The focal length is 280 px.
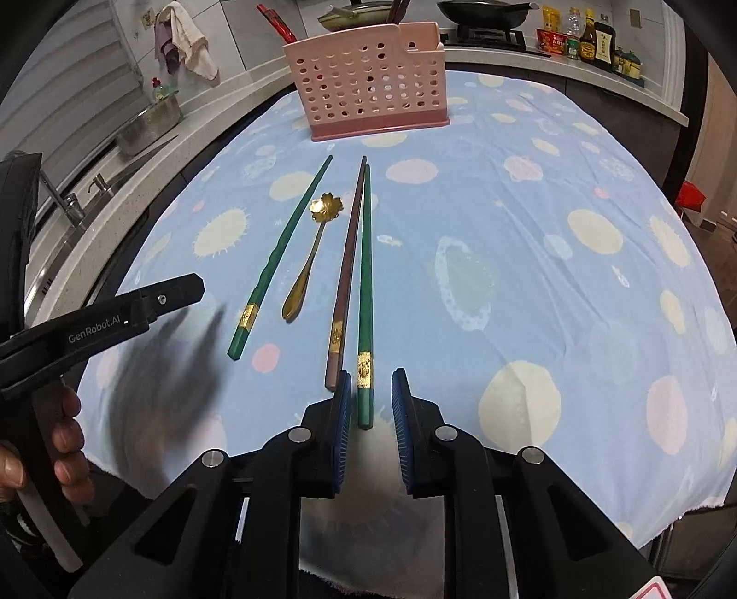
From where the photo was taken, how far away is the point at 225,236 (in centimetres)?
24.2

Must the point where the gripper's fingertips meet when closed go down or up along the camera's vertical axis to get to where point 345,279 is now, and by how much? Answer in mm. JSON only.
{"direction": "up", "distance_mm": 56}

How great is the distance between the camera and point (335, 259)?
0.197 metres

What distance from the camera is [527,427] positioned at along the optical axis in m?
0.115

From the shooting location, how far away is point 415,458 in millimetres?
72

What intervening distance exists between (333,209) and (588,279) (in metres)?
0.200

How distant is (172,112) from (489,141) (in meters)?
0.893

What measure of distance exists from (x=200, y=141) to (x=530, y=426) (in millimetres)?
604

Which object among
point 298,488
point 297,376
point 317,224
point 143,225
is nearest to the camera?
point 298,488

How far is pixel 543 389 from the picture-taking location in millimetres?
123

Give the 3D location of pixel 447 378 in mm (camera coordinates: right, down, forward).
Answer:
(39, 35, 138)

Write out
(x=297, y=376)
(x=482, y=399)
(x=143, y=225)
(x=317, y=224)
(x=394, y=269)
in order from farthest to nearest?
(x=143, y=225) → (x=317, y=224) → (x=394, y=269) → (x=297, y=376) → (x=482, y=399)

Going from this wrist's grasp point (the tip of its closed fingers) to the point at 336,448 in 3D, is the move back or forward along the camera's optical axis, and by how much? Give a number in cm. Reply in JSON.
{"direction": "back", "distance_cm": 5.3}

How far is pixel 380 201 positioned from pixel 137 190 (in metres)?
0.374

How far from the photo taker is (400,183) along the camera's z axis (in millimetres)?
234

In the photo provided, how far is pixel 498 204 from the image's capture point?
0.659 ft

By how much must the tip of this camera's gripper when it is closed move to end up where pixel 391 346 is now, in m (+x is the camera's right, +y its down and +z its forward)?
(0.011, -0.017, 0.024)

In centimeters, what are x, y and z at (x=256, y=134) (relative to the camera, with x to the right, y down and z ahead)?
(-19.5, -30.0, 39.5)

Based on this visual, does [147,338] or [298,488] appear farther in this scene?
[147,338]

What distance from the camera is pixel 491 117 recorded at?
29.6cm

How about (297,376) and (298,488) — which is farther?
(297,376)

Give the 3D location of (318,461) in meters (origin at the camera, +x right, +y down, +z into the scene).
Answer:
(-0.014, 0.042, 0.070)

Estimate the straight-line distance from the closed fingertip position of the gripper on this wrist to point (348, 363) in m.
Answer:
0.027

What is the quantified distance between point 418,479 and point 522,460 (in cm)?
3.0

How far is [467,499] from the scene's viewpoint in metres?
0.053

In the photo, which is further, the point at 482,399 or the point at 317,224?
the point at 317,224

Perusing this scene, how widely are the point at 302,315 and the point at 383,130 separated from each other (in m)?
0.266
